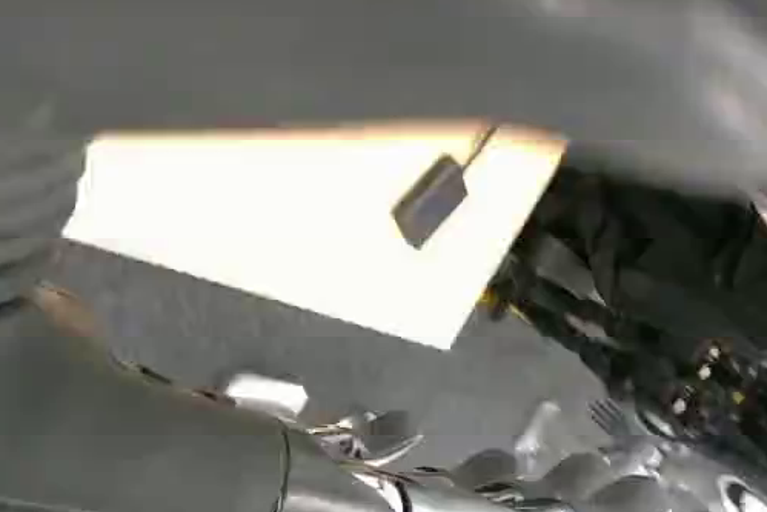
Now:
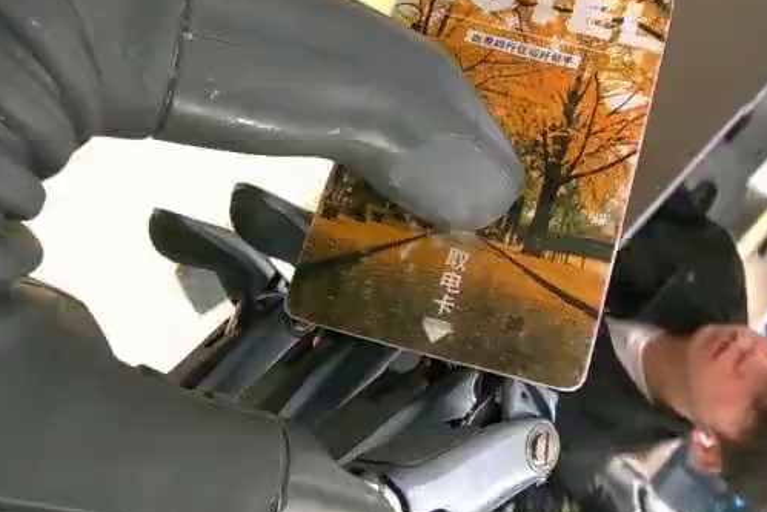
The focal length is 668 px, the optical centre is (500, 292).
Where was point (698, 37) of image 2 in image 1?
out of view
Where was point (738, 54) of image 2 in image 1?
out of view
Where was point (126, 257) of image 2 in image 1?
[354, 206]
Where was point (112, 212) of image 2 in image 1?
[339, 165]
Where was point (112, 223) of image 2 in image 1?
[341, 175]
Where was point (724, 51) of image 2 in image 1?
out of view
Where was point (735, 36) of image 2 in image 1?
out of view
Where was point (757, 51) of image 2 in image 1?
out of view
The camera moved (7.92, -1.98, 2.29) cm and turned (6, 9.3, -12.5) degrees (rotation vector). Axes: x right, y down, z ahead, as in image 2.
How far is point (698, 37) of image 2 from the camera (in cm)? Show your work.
In image 1: out of view, so can't triangulate
Depth ≈ 44.5 cm
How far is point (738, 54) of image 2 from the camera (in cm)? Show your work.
In image 1: out of view, so can't triangulate
Depth ≈ 42.7 cm
